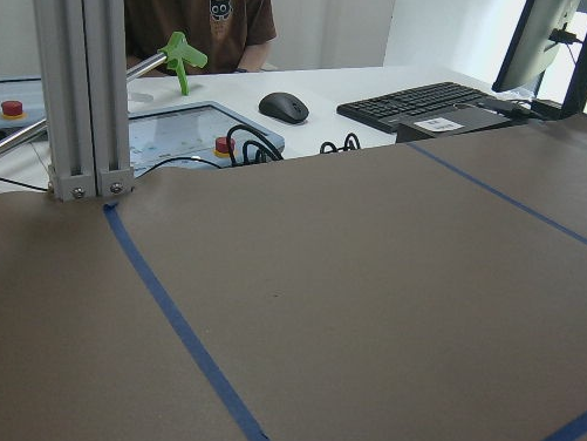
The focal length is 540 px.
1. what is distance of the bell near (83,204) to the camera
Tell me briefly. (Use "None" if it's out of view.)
None
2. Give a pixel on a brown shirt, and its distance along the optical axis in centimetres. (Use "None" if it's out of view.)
(196,12), 140.6cm
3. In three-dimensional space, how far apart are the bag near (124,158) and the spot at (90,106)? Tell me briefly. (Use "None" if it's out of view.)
None
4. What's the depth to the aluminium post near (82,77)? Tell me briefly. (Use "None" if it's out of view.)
I'd estimate 44.0cm.
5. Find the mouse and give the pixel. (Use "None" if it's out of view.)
(284,107)
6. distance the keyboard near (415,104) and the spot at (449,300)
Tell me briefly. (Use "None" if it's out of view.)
~81.5cm
